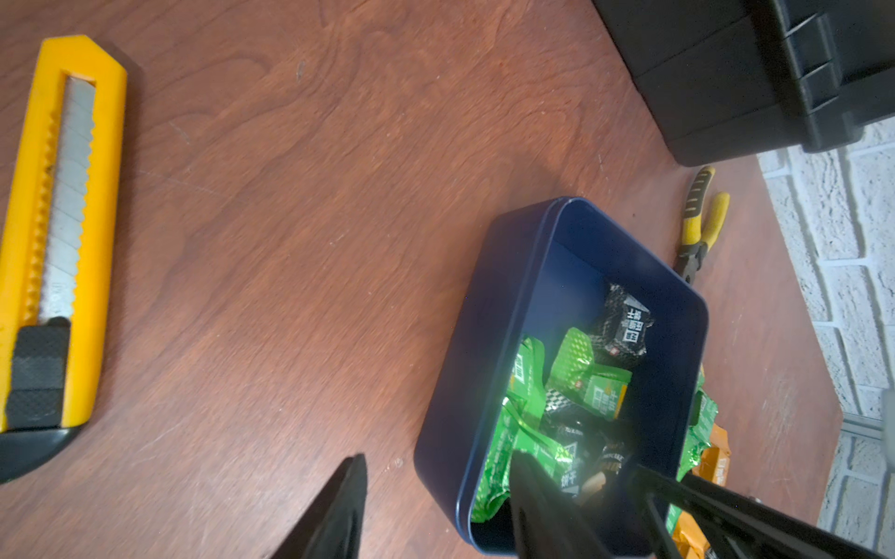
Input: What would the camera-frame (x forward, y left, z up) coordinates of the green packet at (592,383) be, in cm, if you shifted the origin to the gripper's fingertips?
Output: (13.9, -11.2, -1.9)
